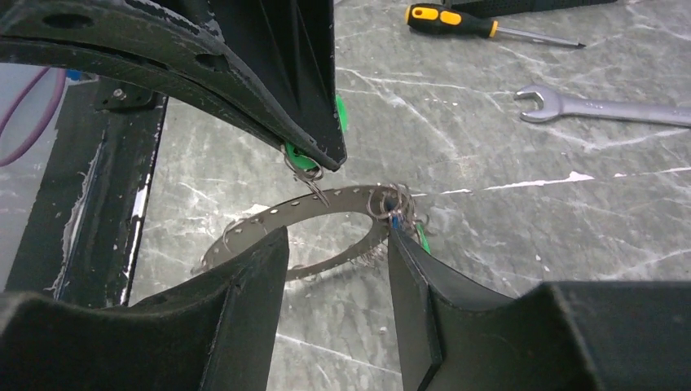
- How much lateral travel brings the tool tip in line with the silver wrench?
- right by 0.211 m
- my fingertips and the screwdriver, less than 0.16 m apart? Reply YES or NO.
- NO
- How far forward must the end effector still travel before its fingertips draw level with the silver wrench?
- 0.213 m
